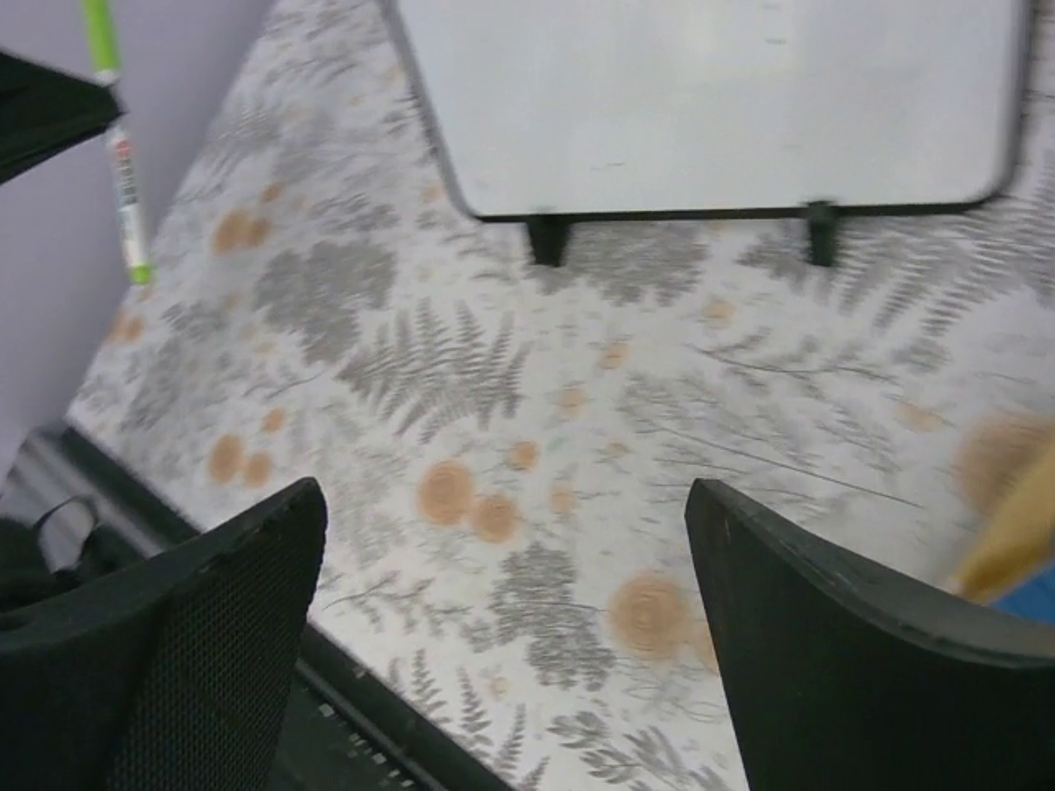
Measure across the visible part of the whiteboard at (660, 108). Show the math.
Real size ≈ 29.1 cm
Endpoints: (427, 108), (1017, 108)
Size in pixels = 1017 − 427 = 590 px
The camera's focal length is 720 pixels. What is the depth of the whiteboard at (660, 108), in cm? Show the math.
Distance = focal length × real size / size in pixels = 720 × 29.1 / 590 = 35.5 cm
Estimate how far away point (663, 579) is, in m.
0.353
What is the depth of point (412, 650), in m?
0.415
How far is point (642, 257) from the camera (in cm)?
41.3
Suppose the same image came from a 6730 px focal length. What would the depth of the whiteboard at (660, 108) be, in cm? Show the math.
Distance = focal length × real size / size in pixels = 6730 × 29.1 / 590 = 331.9 cm
